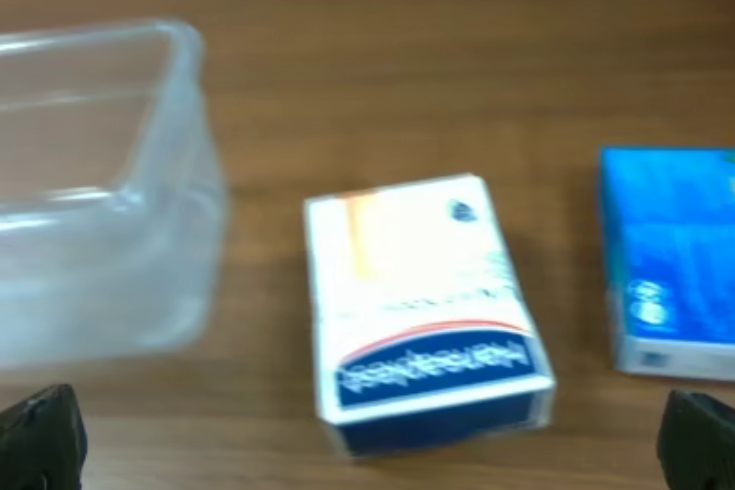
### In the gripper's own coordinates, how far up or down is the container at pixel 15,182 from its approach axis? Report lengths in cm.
down: 8

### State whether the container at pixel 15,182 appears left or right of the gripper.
left

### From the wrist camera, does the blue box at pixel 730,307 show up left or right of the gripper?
right

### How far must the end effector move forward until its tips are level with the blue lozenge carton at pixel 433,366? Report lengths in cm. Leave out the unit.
10

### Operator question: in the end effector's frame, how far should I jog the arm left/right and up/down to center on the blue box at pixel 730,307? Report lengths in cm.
right: 13; down: 6

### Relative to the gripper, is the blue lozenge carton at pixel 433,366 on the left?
no

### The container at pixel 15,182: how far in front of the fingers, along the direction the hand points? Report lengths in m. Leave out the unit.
0.27

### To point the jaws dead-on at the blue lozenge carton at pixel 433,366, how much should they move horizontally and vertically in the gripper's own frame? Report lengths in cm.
right: 2; down: 7

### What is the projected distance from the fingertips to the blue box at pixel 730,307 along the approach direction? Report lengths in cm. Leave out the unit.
12

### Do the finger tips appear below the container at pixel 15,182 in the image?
yes

